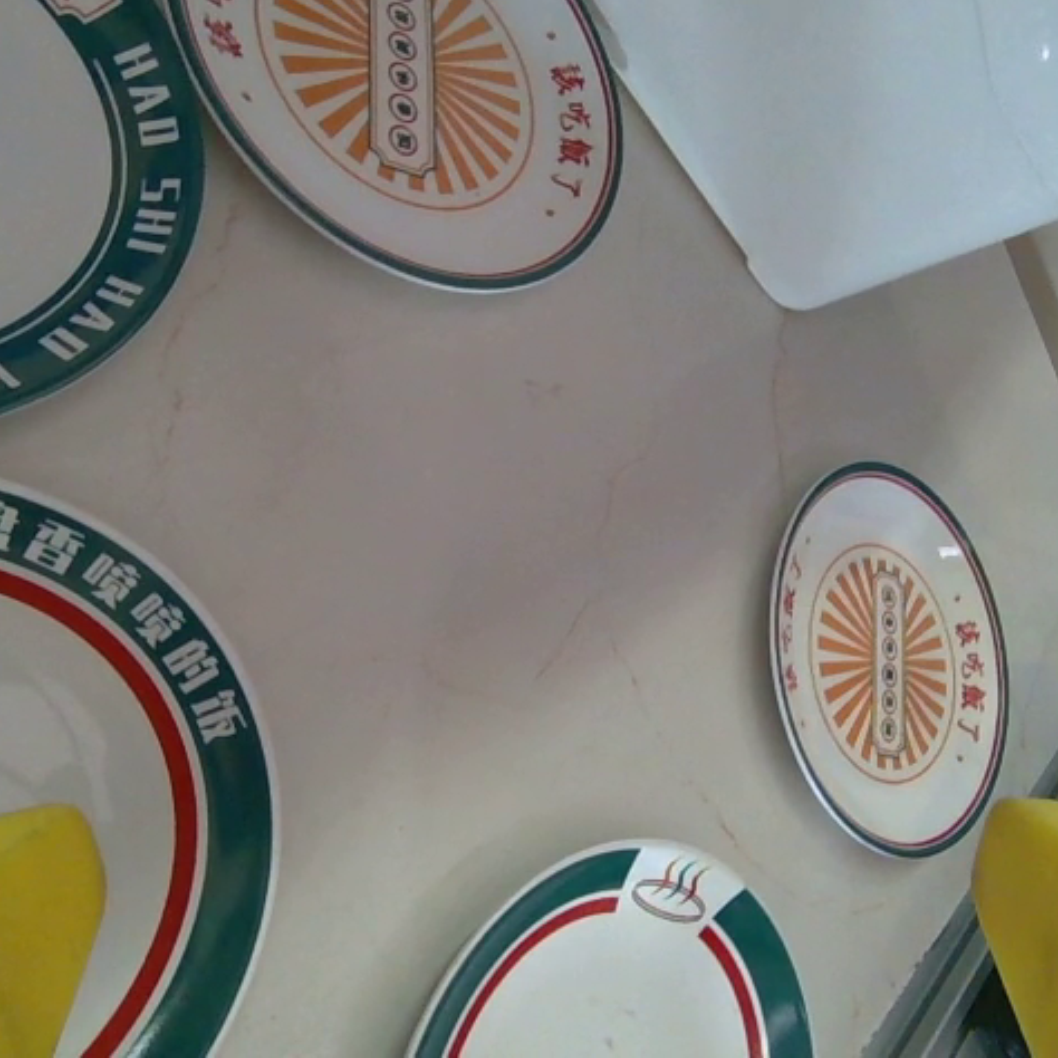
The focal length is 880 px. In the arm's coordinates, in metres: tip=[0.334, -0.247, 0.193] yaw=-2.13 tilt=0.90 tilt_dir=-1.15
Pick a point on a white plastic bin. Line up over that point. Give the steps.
White plastic bin: at (869, 132)
Going straight down, the gripper lands at: (169, 796)
Offset right in the image ≈ 0.228 m
Offset up in the image ≈ 0.250 m
Image right, in the arm's axes = (cos(yaw), sin(yaw)) = (cos(-2.13), sin(-2.13)) = (-0.531, -0.848)
Image up, in the arm's axes = (-sin(yaw), cos(yaw)) = (0.848, -0.531)
Move = offset right × image right + offset up × image up = 0.228 × (-0.531, -0.848) + 0.250 × (0.848, -0.531) = (0.091, -0.326) m
New position = tip + move = (0.334, -0.247) + (0.091, -0.326) = (0.425, -0.573) m
Length of the move = √(0.091² + (-0.326)²) = 0.338 m
Lined up before moving (within 0.02 m)? 0.338 ≥ 0.02, so no
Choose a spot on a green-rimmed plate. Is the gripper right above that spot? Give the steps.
Green-rimmed plate: at (434, 121)
Going straight down, the gripper lands at: (169, 796)
Offset right in the image ≈ 0.072 m
Offset up in the image ≈ 0.237 m
Image right, in the arm's axes = (cos(yaw), sin(yaw)) = (cos(-2.13), sin(-2.13)) = (-0.531, -0.848)
Image up, in the arm's axes = (-sin(yaw), cos(yaw)) = (0.848, -0.531)
Move = offset right × image right + offset up × image up = 0.072 × (-0.531, -0.848) + 0.237 × (0.848, -0.531) = (0.163, -0.187) m
New position = tip + move = (0.334, -0.247) + (0.163, -0.187) = (0.497, -0.434) m
Length of the move = √(0.163² + (-0.187)²) = 0.248 m
Lined up (within 0.02 m)? 0.248 ≥ 0.02, so no
